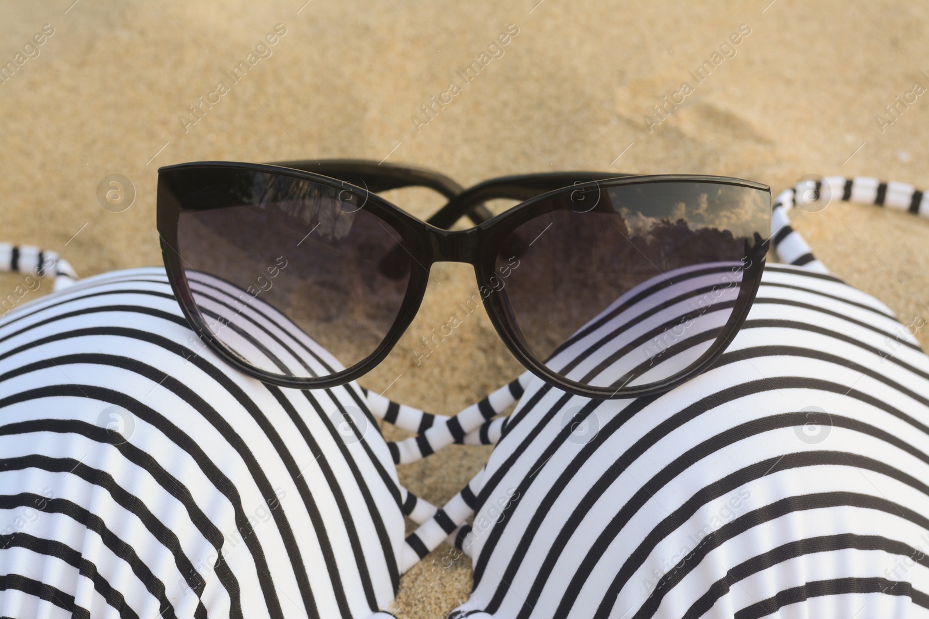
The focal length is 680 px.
distance from camera to the sunglasses bridge?
~161 mm.
Measure the sunglasses frame at (450, 248) to the sunglasses at (529, 266), straight line.
~20 mm.
So how far is the sunglasses bridge at (453, 244) from the sunglasses lens at (631, 278)?
~44 mm.
Please estimate how far the spot at pixel (692, 345) lies from the spot at pixel (617, 382).
~19 mm.
